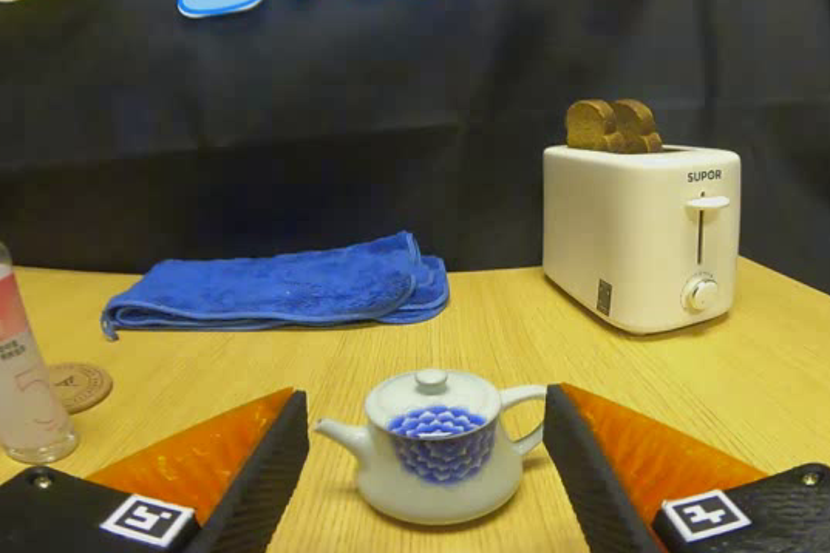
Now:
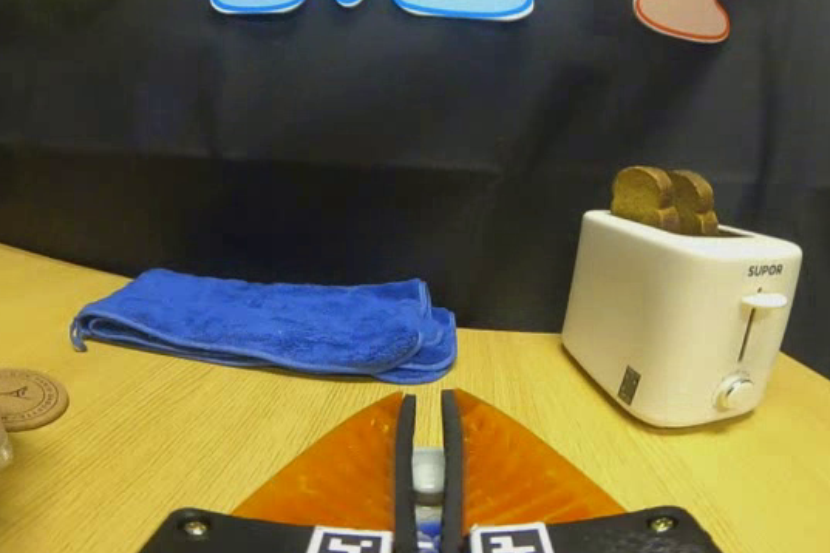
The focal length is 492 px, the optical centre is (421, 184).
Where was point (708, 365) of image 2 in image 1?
[670, 269]
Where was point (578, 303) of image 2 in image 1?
[552, 234]
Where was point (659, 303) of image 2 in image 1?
[616, 219]
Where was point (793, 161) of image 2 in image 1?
[738, 84]
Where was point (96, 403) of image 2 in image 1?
[136, 380]
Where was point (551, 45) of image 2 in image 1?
[493, 6]
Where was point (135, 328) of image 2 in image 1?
[159, 310]
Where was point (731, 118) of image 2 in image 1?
[672, 53]
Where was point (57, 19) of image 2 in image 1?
[33, 45]
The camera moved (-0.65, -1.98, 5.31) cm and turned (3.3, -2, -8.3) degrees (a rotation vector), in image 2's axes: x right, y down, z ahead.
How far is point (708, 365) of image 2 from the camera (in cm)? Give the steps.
Same point in image 1: (670, 269)
Lens distortion: too large to triangulate
Depth by eye ≈ 27.7 cm
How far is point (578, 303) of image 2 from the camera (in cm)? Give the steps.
Same point in image 1: (552, 234)
Lens distortion: too large to triangulate
Depth by eye ≈ 44.3 cm
